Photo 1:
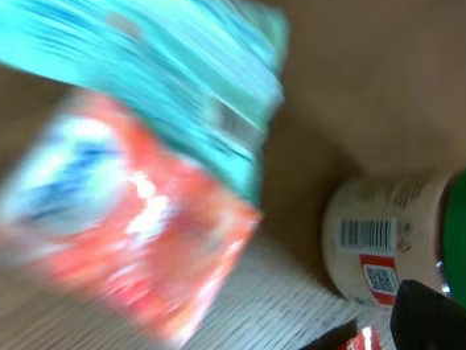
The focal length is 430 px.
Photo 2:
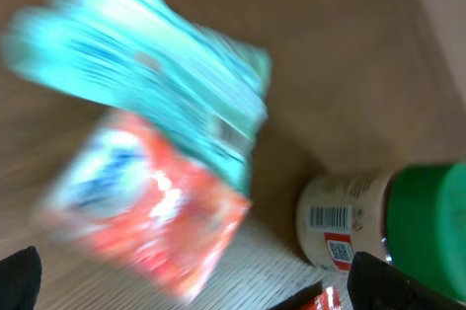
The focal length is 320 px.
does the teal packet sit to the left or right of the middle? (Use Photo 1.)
Left.
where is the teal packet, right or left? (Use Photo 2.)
Left.
